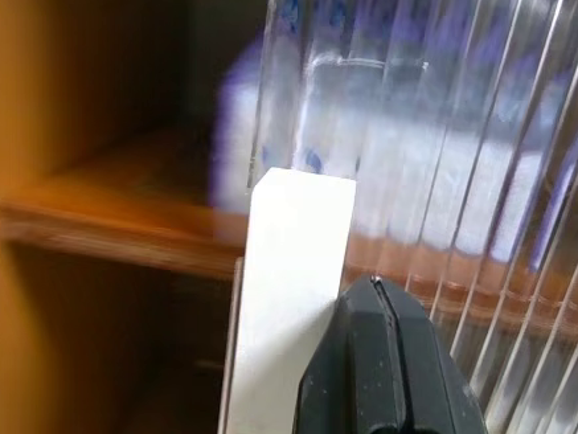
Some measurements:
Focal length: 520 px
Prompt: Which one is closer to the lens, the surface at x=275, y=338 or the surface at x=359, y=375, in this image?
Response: the surface at x=359, y=375

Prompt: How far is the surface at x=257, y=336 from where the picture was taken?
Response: approx. 0.101 m

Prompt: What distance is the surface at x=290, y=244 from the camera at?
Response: approx. 0.096 m

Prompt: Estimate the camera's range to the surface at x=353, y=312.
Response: approx. 0.088 m

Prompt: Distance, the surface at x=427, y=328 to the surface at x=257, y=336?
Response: approx. 0.033 m

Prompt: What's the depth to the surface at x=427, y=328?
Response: approx. 0.086 m

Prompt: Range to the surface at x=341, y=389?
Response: approx. 0.073 m

